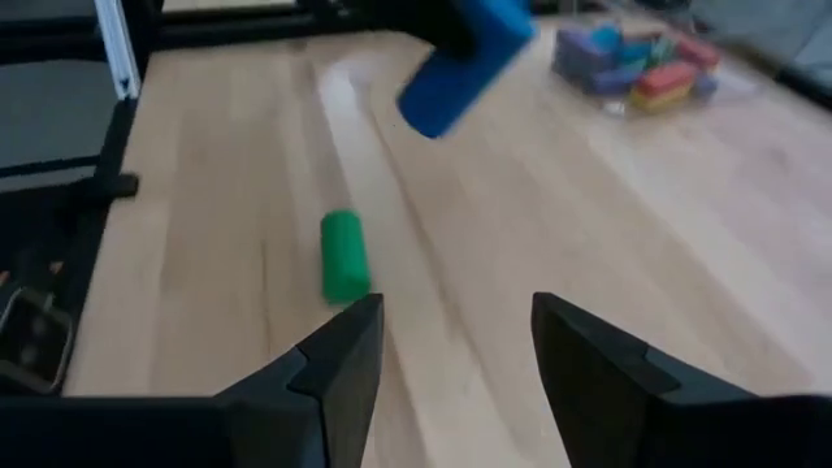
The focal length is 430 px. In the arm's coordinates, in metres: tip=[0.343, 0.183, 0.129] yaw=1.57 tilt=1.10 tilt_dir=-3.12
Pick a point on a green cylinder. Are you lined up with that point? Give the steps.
Green cylinder: at (347, 284)
Going straight down, the gripper lands at: (455, 463)
Gap right in the image ≈ -0.062 m
Gap up in the image ≈ 0.098 m
Image right, in the arm's axes = (cos(yaw), sin(yaw)) = (cos(1.57), sin(1.57)) = (0.001, 1.000)
Image up, in the arm's axes = (-sin(yaw), cos(yaw)) = (-1.000, 0.001)
Move = gap right × image right + gap up × image up = -0.062 × (0.001, 1.000) + 0.098 × (-1.000, 0.001) = (-0.098, -0.062) m
Target = tip + move = (0.343, 0.183) + (-0.098, -0.062) = (0.245, 0.121) m
Length of the move = √((-0.098)² + (-0.062)²) = 0.116 m
Lined up (within 0.02 m)? 0.116 ≥ 0.02, so no
